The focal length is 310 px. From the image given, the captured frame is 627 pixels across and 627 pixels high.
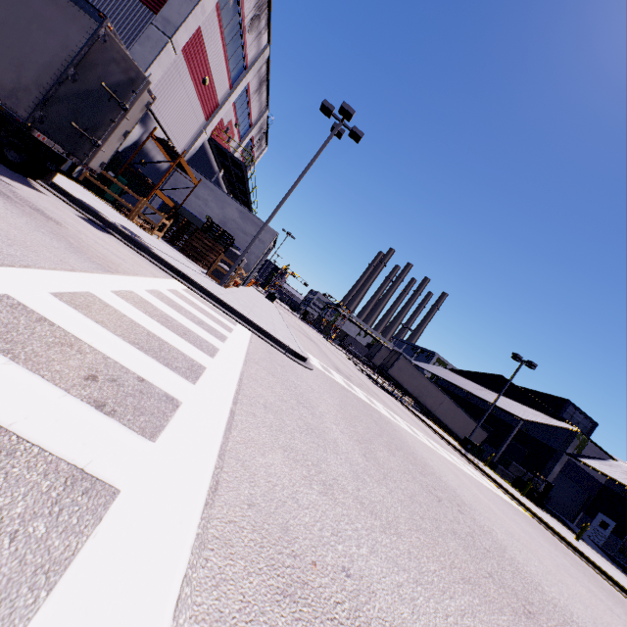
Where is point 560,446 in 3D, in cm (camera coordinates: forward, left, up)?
(3053, -2409, -1293)

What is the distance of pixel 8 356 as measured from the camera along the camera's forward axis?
220 centimetres

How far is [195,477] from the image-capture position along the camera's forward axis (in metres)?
2.34

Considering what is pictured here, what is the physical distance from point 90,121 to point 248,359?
6.53 meters

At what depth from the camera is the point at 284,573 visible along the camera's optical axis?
2.08m

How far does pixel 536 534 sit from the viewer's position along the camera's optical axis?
11617mm

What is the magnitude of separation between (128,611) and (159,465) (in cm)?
95

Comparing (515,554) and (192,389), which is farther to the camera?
(515,554)

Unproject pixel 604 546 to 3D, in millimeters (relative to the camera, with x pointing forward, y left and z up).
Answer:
(28391, -26394, -21071)

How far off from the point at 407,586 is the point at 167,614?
2.42m

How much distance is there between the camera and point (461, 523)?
6121mm

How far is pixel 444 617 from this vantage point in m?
2.84

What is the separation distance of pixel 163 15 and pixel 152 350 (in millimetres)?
16886

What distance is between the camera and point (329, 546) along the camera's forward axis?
267 centimetres

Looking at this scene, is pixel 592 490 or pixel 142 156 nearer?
pixel 142 156

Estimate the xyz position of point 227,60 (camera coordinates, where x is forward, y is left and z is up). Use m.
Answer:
(18.78, 5.14, 15.17)

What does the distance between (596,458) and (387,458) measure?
3617 centimetres

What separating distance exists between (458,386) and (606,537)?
17575 mm

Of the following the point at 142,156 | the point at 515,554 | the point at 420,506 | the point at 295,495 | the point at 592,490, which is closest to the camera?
the point at 295,495

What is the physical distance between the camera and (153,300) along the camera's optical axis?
5977mm

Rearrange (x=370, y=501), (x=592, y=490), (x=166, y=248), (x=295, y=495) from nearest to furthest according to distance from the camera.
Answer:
(x=295, y=495), (x=370, y=501), (x=166, y=248), (x=592, y=490)

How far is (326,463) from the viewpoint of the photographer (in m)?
4.30

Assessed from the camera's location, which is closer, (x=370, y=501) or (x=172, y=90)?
(x=370, y=501)
